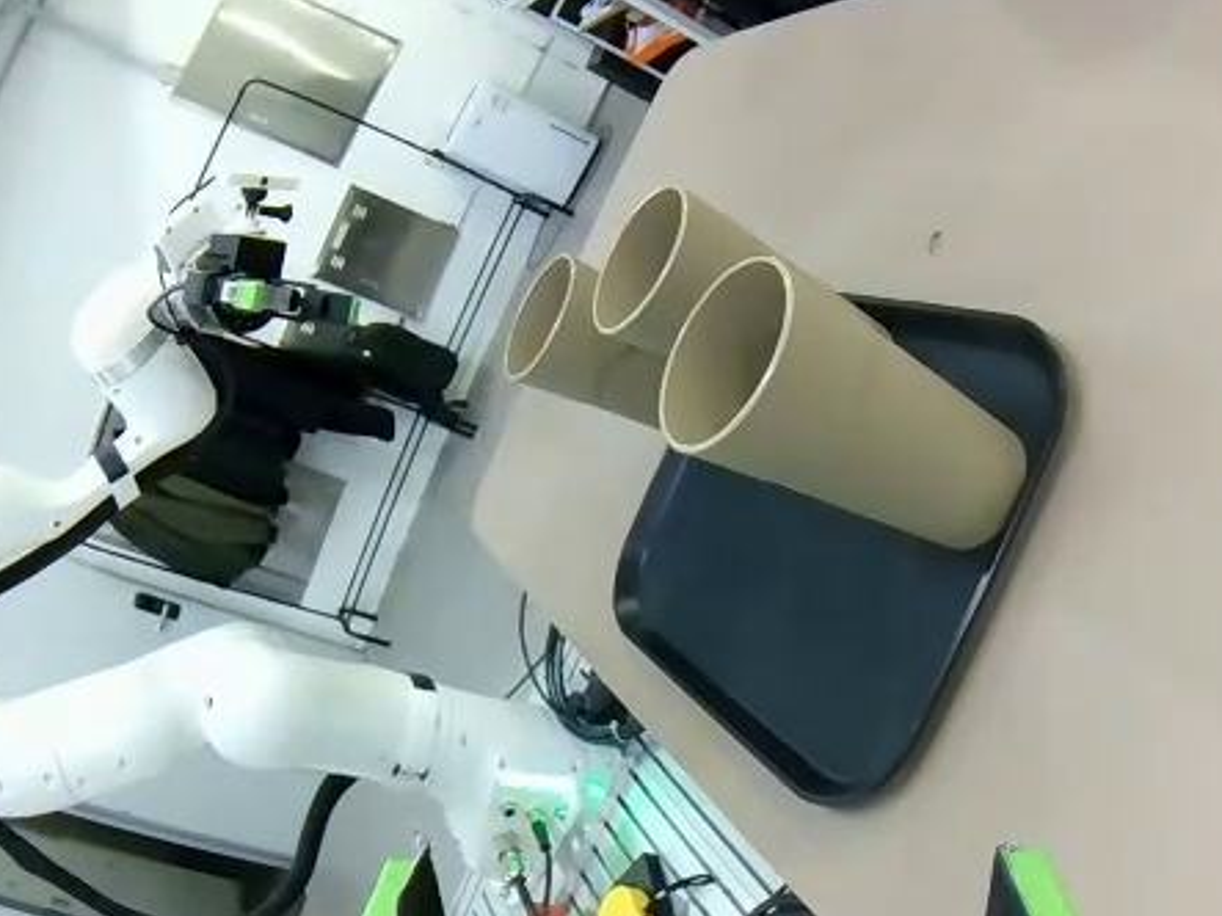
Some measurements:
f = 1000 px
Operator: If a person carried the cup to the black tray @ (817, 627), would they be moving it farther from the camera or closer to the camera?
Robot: farther
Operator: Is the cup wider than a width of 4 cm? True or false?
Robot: True
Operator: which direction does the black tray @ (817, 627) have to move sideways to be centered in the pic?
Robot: left
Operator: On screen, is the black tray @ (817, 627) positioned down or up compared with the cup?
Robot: down
